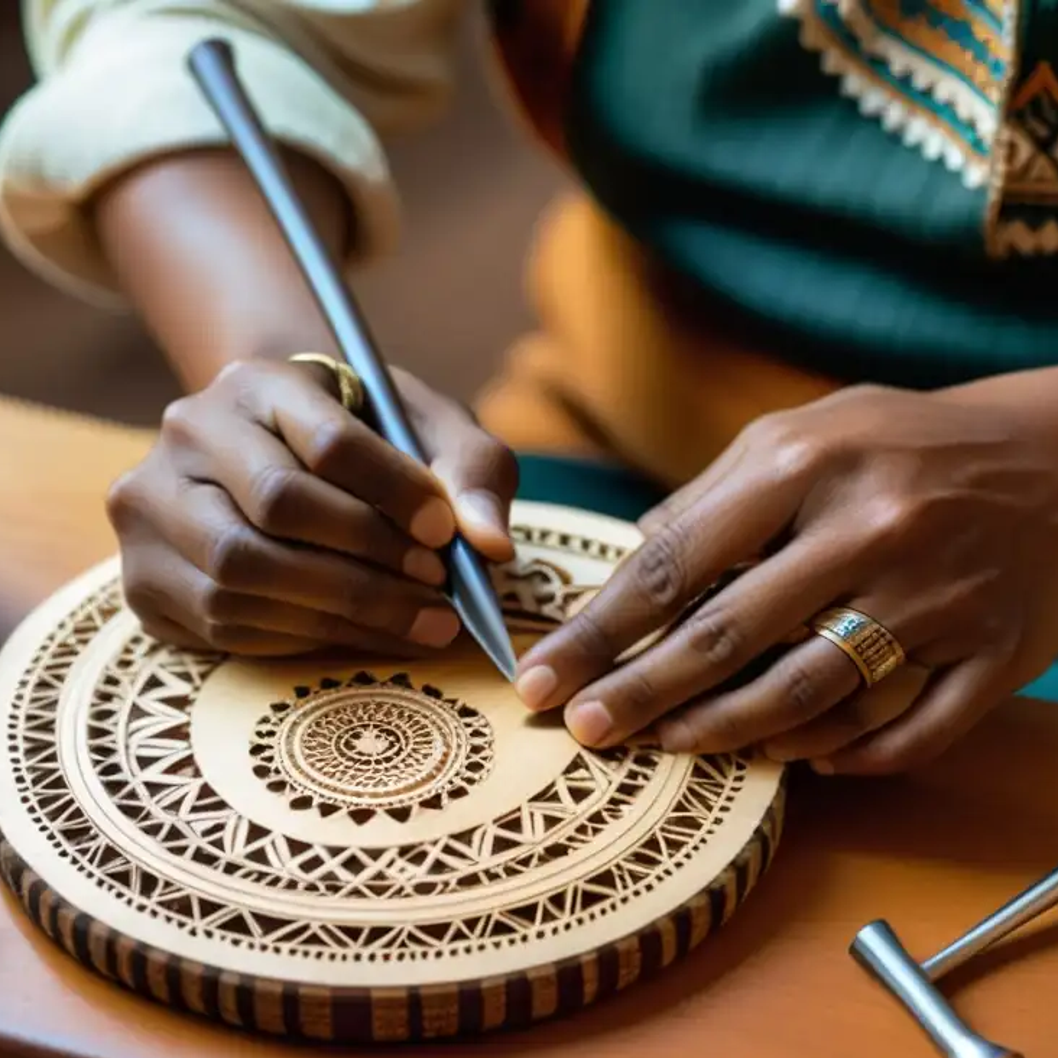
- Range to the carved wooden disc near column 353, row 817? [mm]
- approx. 600 millimetres
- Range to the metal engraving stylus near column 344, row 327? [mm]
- approx. 691 millimetres
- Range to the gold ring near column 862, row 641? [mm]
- approx. 613 millimetres
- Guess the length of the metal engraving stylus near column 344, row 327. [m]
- approx. 0.199 metres
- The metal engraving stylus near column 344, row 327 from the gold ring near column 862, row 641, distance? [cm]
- approx. 17.6 centimetres
